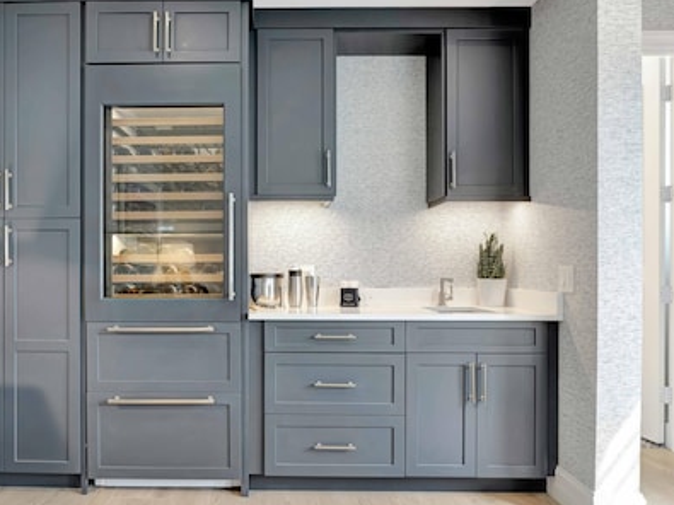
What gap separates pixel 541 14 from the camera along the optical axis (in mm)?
3277

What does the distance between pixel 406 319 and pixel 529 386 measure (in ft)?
2.29

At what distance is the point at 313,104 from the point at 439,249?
116cm

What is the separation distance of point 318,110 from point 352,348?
130cm

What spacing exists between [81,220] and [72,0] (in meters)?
1.11

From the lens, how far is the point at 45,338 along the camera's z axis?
2827 millimetres

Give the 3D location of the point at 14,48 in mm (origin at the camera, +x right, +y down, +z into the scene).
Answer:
(-1625, -1031, 2853)

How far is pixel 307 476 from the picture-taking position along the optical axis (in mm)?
2979

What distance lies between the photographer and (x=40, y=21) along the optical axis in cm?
287

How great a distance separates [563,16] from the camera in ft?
10.0

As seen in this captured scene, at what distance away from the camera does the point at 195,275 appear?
2.96m

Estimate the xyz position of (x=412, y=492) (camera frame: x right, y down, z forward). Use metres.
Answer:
(0.37, 1.22, 3.04)

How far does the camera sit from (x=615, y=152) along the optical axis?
9.06ft

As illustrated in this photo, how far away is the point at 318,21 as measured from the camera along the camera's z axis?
3275 millimetres

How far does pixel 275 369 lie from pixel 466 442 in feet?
3.35

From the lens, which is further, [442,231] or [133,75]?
[442,231]

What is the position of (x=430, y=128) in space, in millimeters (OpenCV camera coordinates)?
(537, -723, 3612)

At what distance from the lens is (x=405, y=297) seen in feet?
12.0

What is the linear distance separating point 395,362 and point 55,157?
78.6 inches

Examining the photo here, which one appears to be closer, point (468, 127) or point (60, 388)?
point (60, 388)

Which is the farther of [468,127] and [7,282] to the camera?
[468,127]
